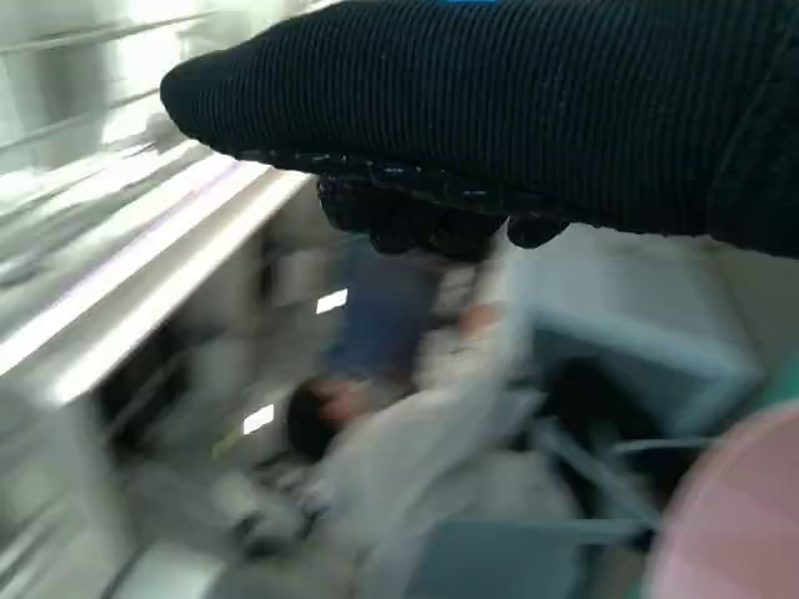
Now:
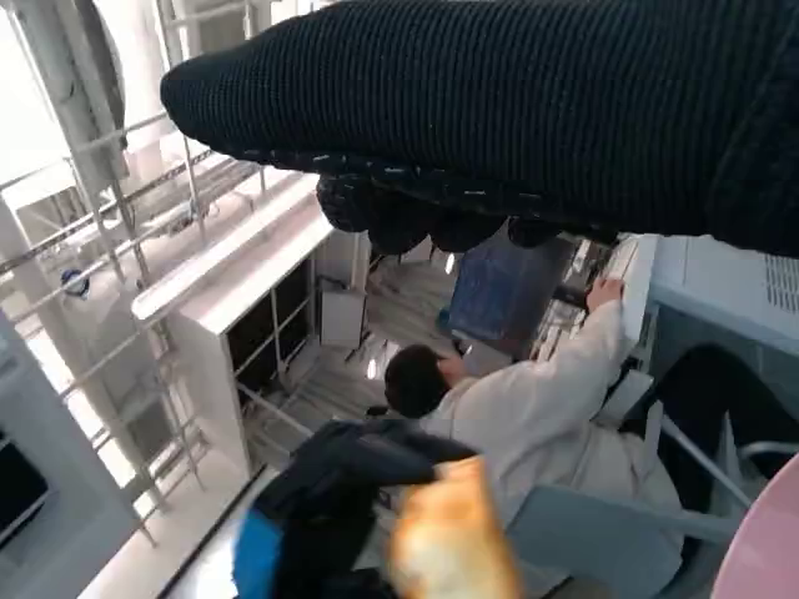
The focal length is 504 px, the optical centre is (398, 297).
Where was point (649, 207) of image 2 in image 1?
on the gripper
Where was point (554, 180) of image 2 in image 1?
on the gripper
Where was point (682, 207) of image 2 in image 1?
on the gripper
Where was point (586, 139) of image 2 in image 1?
on the gripper
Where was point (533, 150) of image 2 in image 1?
on the gripper
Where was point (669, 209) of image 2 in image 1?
on the gripper
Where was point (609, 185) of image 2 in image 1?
on the gripper
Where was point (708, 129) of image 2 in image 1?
on the gripper
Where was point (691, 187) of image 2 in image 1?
on the gripper
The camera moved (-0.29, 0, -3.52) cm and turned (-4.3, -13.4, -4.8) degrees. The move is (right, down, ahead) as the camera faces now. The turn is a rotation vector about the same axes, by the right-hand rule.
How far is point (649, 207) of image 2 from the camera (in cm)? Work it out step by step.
Match in image 1: it moves with the camera, so can't triangulate
Depth ~ 7.1 cm
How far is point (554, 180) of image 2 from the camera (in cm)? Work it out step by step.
Match in image 1: it moves with the camera, so can't triangulate
Depth ~ 7.4 cm
